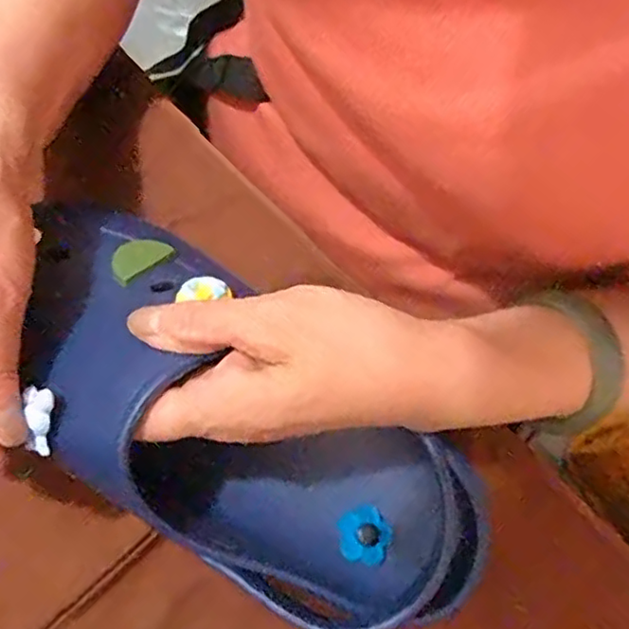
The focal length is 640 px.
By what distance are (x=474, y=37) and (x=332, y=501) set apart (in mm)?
207

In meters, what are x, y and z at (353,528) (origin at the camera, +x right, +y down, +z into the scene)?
(0.018, 0.099, 0.294)

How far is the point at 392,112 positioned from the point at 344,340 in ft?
0.359

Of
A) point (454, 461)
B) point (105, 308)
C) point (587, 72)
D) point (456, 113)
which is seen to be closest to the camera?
point (587, 72)

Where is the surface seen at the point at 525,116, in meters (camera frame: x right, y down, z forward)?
(0.077, -0.072, 0.234)

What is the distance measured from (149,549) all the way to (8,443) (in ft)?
0.360

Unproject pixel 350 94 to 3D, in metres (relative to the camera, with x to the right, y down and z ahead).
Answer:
(0.016, -0.097, 0.280)

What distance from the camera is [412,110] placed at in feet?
0.853

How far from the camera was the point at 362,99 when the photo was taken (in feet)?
0.908

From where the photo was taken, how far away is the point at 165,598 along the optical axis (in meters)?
0.310

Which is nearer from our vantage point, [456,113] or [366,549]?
[456,113]

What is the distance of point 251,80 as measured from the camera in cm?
36.3

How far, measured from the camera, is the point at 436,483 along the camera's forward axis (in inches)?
11.78

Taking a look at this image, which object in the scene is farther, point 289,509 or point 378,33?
point 289,509

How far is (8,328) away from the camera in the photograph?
231 mm

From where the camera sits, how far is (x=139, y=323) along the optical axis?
0.242m

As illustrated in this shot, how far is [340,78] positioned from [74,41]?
0.419ft

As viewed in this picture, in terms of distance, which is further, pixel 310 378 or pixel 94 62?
pixel 94 62

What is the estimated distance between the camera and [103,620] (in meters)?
0.303

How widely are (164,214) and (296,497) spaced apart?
0.168 meters

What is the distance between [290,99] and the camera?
32.7 cm

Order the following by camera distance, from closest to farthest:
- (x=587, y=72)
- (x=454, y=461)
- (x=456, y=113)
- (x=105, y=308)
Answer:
1. (x=587, y=72)
2. (x=456, y=113)
3. (x=105, y=308)
4. (x=454, y=461)

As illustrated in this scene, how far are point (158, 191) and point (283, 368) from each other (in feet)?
0.588
